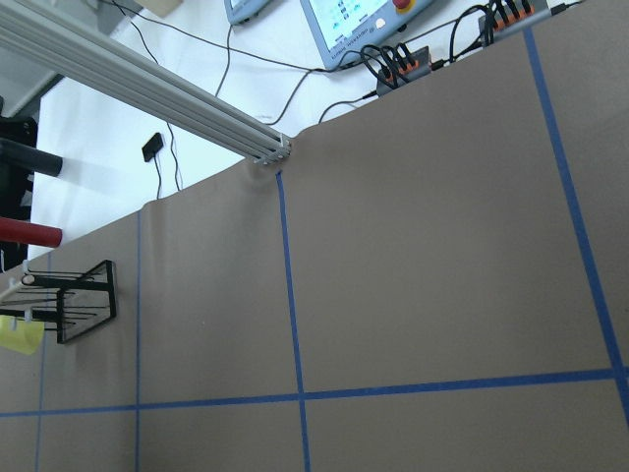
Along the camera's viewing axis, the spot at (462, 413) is 526 mm out.
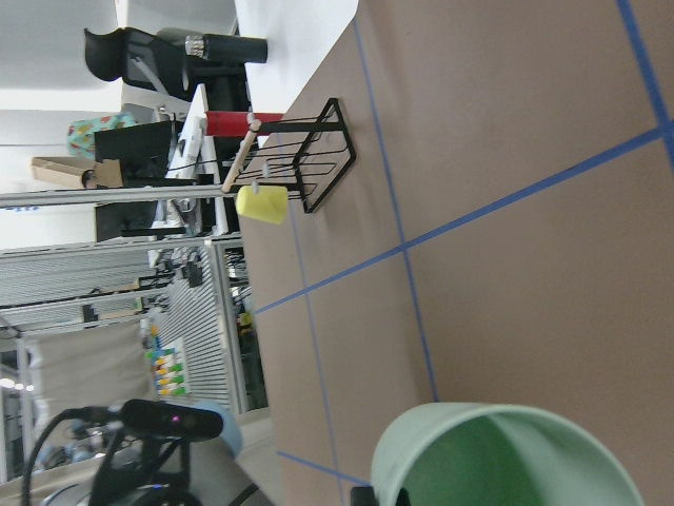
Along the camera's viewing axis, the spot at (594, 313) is 446 mm out.
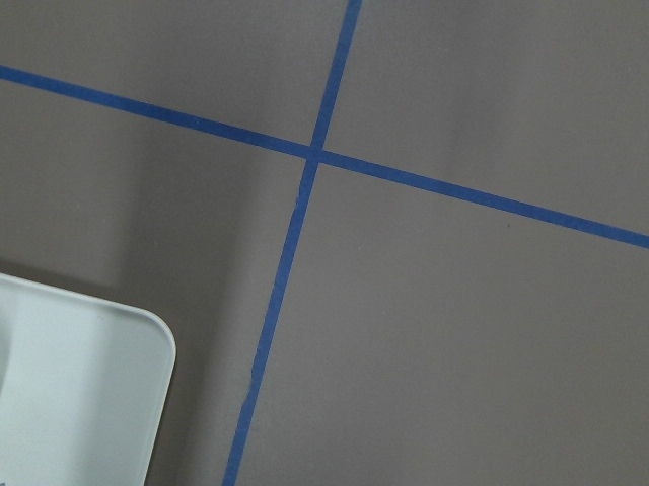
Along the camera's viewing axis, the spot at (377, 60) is 362 mm out.
